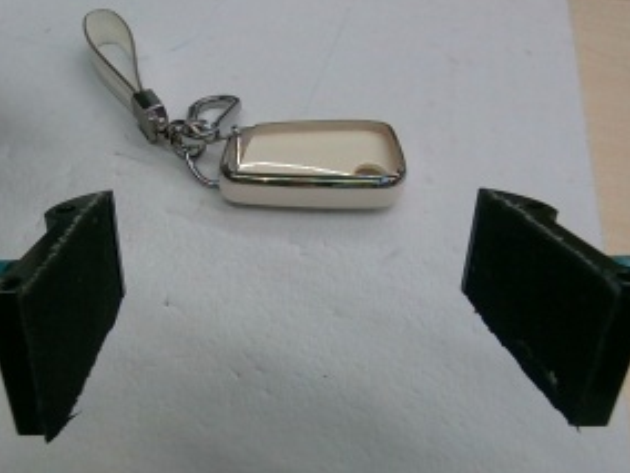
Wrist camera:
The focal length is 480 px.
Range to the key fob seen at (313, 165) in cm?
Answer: 17.8
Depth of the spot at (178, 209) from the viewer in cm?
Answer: 17.2
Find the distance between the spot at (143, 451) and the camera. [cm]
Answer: 11.9
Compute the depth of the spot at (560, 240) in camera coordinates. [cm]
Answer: 8.8
